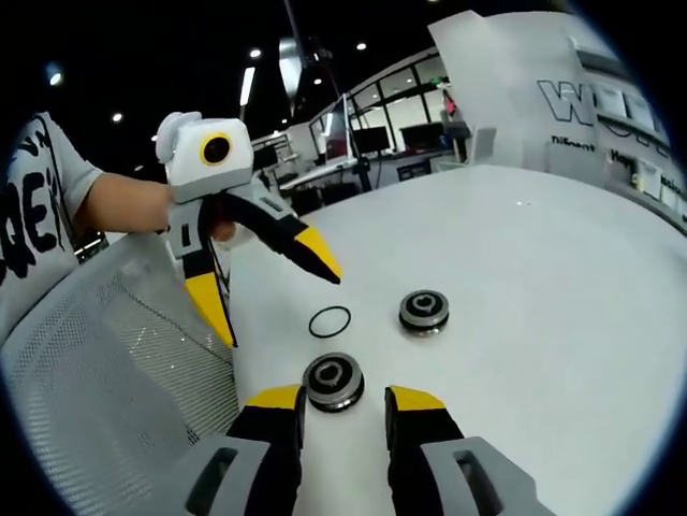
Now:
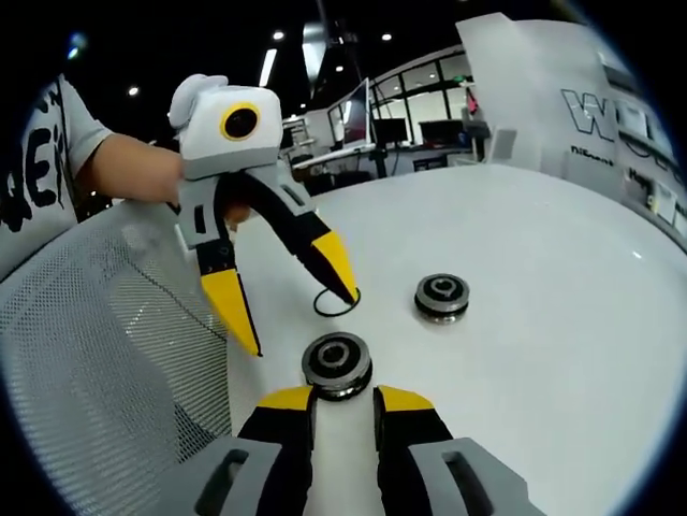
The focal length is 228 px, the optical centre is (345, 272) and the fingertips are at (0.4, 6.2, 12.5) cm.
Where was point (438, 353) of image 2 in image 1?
[423, 363]
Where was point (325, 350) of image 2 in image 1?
[322, 370]
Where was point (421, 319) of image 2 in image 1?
[406, 335]
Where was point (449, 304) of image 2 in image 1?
[430, 319]
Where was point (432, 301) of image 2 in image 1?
[414, 318]
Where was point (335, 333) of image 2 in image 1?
[329, 354]
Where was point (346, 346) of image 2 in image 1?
[339, 365]
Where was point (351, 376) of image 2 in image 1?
[346, 391]
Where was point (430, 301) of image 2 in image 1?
[413, 318]
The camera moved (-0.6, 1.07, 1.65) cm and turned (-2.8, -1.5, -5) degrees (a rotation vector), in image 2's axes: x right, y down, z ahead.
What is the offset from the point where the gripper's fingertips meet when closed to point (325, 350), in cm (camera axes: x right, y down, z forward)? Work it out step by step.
Match in image 1: (322, 370)
Lens distortion: small
Without the rotation = (322, 370) rotated by (2.8, 1.5, 5) degrees = (321, 355)
Shift in y = 355 - 350 = 5 px, too small to triangulate
Depth: about 13.1 cm
Right of the camera: about -1.2 cm
Down from the camera: about 4.7 cm
From the fingertips = (right, down, depth) - fingertips = (-1.2, 4.7, 13.1) - (0.4, 6.2, 12.5) = (-1.6, -1.5, 0.6) cm
Between the fingers? maybe
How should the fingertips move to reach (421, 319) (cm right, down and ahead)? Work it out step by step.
Match in image 1: (406, 335)
Lens distortion: small
Without the rotation = (406, 335) rotated by (2.8, 1.5, 5) degrees = (406, 329)
Shift in x = 406 - 421 = -15 px
Pixels from centre = 406 - 345 = 61 px
Depth = (focal length * move right - pixels from centre * move ahead) / shift = (228 * (-0.6) - 61 * 1.65) / (-15) = (-136.8 - 100.65) / (-15) = -237.45 / (-15) = 15.8 cm
Right of the camera: about 5.6 cm
Down from the camera: about 3.5 cm
From the fingertips = (right, down, depth) - fingertips = (5.6, 3.5, 15.8) - (0.4, 6.2, 12.5) = (5.2, -2.7, 3.3) cm
Between the fingers? no
